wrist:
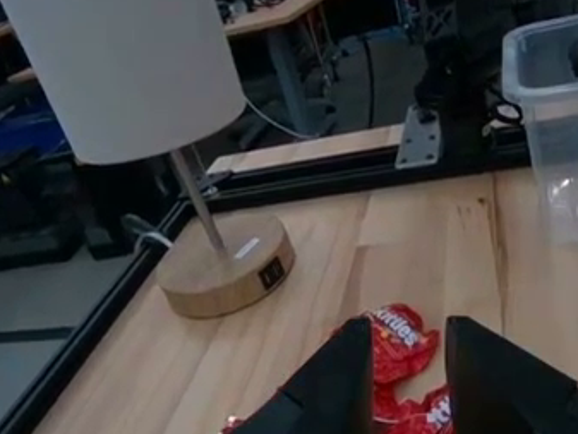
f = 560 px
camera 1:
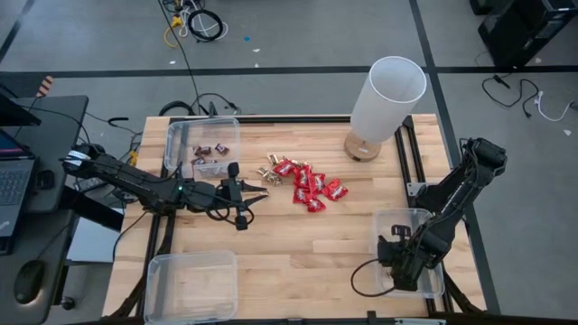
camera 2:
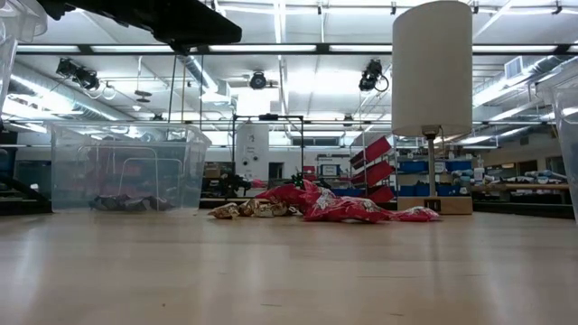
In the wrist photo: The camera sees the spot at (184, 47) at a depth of 44.5 cm.
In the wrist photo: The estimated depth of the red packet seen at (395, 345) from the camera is 40.3 cm.
